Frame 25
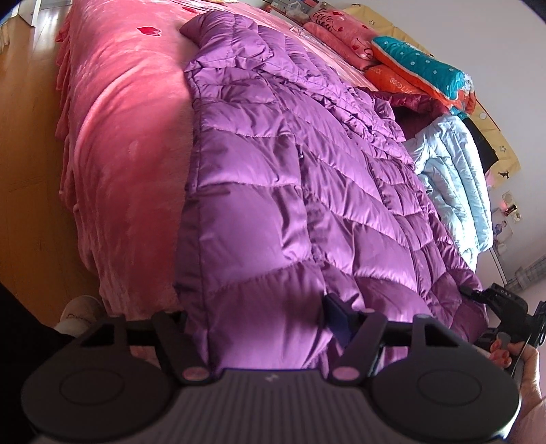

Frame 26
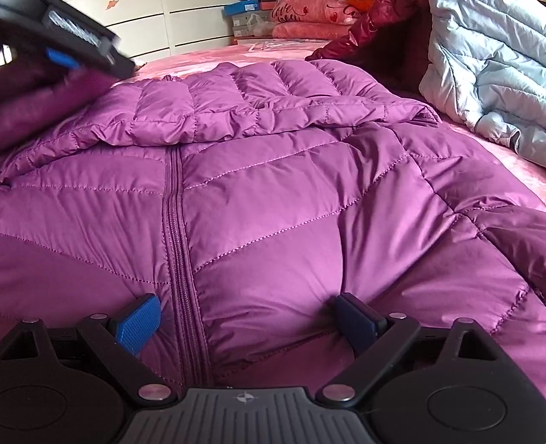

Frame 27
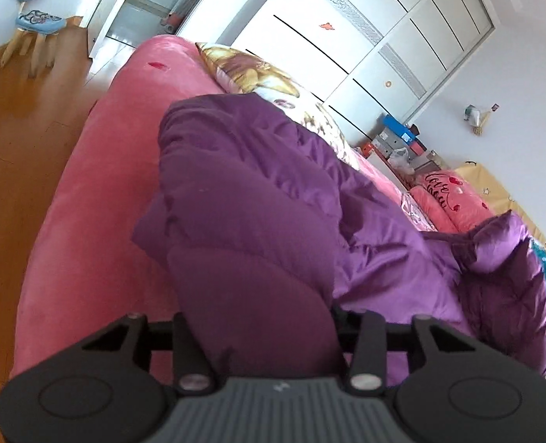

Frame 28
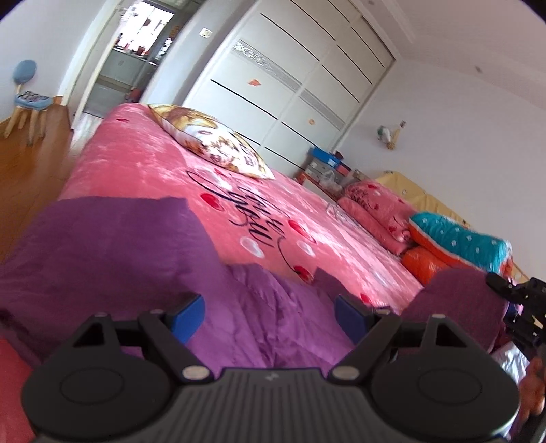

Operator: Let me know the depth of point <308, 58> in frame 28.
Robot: 176.0 cm
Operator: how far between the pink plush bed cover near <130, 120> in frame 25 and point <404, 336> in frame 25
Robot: 24.4 cm
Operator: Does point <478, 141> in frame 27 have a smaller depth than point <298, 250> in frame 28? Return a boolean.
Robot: false
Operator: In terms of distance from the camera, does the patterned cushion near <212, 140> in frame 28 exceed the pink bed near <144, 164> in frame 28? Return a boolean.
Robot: true
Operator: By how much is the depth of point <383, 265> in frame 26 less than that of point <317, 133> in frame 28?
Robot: 212.2 cm
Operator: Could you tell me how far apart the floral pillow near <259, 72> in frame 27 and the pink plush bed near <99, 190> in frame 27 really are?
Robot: 42.3 cm
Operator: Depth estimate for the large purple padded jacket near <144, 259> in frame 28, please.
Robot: 15.2 cm
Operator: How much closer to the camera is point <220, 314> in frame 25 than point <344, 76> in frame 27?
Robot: 171.1 cm
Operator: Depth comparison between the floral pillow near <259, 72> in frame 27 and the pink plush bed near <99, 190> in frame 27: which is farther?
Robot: the floral pillow
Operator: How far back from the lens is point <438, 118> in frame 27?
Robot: 195.9 cm
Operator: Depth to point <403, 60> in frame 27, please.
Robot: 178.8 cm
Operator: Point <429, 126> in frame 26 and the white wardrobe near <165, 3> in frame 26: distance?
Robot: 233.8 cm
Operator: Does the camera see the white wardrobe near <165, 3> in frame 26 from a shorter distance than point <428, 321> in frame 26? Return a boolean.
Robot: false
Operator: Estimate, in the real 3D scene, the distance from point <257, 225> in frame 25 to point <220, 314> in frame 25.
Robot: 5.2 cm
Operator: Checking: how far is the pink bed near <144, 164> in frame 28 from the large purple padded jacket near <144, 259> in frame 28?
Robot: 29.1 cm
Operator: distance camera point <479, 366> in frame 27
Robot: 5.4 cm
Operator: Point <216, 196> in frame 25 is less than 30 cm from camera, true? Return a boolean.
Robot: true
